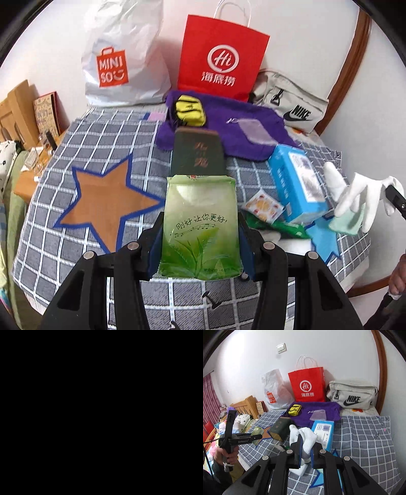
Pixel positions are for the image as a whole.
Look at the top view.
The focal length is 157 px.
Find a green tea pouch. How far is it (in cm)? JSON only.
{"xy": [200, 228], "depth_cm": 9.3}
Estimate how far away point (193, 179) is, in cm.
10.8
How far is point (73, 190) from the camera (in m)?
0.202
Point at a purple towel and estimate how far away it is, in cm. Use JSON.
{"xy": [239, 132], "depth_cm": 36.5}
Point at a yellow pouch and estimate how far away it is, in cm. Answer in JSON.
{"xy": [190, 112], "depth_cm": 33.7}
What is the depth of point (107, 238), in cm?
17.9
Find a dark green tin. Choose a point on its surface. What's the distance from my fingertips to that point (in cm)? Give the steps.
Where the fingertips would meet: at (200, 217), depth ~ 13.1 cm
Dark green tin: at (198, 152), depth ~ 22.4 cm
Ahead = object depth - fingertip depth = 22.4 - 13.1 = 9.3 cm
Right of the fingertips ~ -0.3 cm
Down from the fingertips ~ -6.9 cm
Total distance = sqrt(ahead**2 + right**2 + down**2) = sqrt(9.3**2 + (-0.3)**2 + (-6.9)**2) = 11.6 cm
